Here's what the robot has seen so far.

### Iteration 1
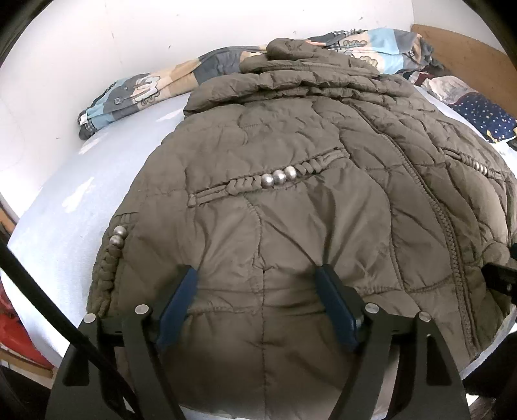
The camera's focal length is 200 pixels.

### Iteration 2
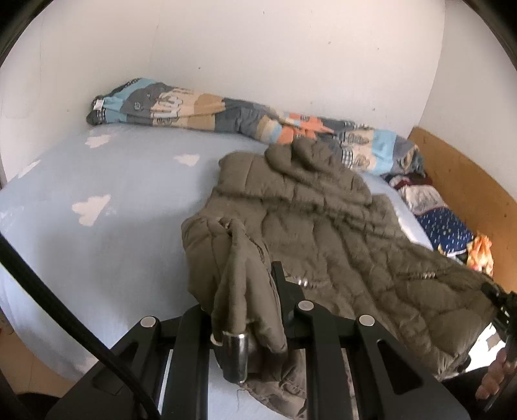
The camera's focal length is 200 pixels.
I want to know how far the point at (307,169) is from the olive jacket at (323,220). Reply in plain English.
From the point at (307,169) to the olive jacket at (323,220) it is 12.3 centimeters.
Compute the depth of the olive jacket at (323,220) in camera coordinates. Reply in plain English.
The scene depth at the olive jacket at (323,220) is 39.1 centimeters.
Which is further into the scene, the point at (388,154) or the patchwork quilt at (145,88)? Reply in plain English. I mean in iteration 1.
Of the point at (388,154) and the patchwork quilt at (145,88), the more distant from the viewpoint is the patchwork quilt at (145,88).
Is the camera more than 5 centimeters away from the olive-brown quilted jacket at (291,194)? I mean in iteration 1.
yes
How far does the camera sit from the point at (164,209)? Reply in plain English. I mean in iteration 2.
Seen from the camera, the point at (164,209) lies at a depth of 35.4 centimeters.
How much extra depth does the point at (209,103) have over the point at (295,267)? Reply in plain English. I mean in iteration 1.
Relative to the point at (295,267), the point at (209,103) is further back by 15.7 centimeters.
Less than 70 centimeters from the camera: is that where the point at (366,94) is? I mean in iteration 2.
no
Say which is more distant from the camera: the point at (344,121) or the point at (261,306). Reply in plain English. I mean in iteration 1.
Measured from the camera, the farther of the point at (344,121) and the point at (261,306) is the point at (344,121).
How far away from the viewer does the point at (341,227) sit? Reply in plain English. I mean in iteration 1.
The estimated depth of the point at (341,227) from the camera is 10.7 centimeters.
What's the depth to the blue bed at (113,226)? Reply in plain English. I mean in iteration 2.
The distance from the camera to the blue bed at (113,226) is 28.4 centimeters.
